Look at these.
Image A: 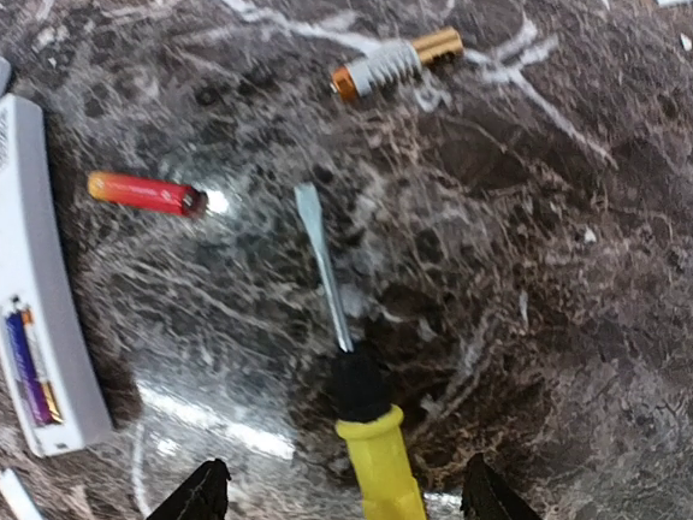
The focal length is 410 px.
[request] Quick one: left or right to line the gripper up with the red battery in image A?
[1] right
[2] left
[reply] [2]
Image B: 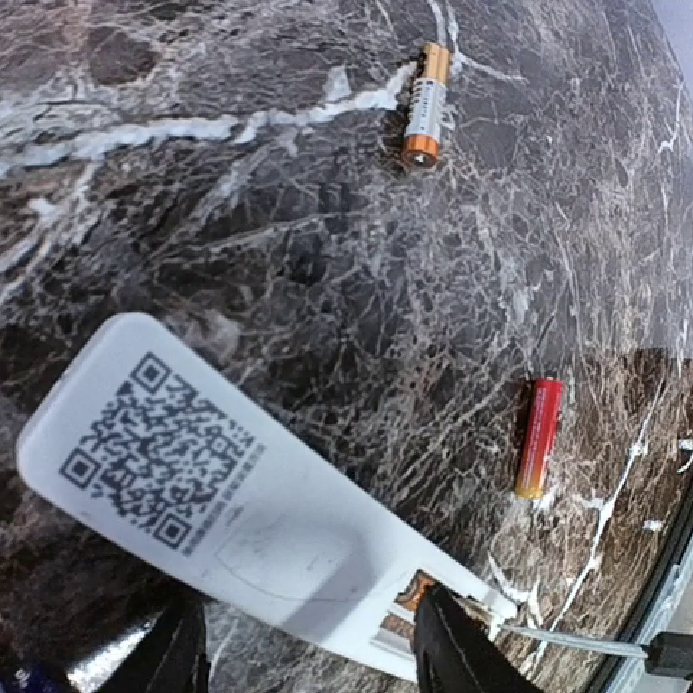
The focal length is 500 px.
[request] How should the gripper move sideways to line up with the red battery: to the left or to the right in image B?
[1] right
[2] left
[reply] [1]
